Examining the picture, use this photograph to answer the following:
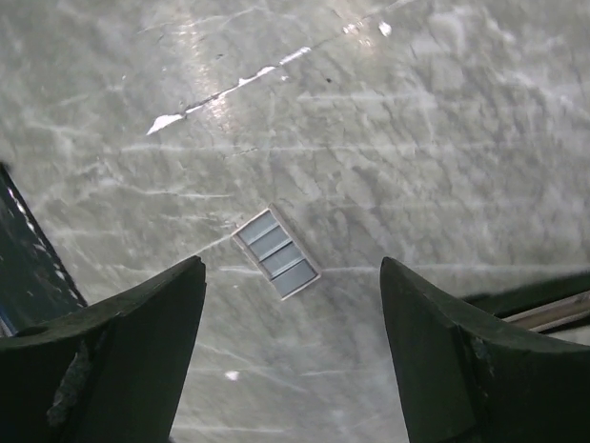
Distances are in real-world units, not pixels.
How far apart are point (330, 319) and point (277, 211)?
0.080 meters

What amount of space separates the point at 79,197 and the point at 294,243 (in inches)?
5.71

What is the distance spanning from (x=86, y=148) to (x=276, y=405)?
0.218m

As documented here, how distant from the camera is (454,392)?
2.90 inches

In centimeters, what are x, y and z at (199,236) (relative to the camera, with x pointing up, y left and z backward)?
(-1.0, 6.2, -24.6)

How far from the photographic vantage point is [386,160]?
0.219 m

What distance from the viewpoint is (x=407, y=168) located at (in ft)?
0.719

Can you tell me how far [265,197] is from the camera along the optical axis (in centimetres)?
23.4

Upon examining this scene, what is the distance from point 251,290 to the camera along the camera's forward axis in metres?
0.251

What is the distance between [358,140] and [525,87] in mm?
95

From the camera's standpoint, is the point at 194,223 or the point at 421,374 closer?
the point at 421,374

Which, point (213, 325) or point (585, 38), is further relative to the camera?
point (213, 325)

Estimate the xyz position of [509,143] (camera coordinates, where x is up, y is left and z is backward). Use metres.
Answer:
(0.045, -0.122, -0.209)

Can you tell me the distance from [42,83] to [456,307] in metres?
0.264

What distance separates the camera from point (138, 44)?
0.724 feet

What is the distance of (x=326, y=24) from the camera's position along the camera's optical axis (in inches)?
8.09

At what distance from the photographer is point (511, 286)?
22.9 centimetres

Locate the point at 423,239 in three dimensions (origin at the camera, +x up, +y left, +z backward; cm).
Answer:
(-1.1, -7.9, -22.8)

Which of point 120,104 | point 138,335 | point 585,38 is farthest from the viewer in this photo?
point 120,104

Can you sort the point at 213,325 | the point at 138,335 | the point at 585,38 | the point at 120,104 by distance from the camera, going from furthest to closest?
the point at 213,325 → the point at 120,104 → the point at 585,38 → the point at 138,335

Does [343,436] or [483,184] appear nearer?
[483,184]

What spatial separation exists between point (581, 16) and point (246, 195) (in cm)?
20.6

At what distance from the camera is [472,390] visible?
0.215ft
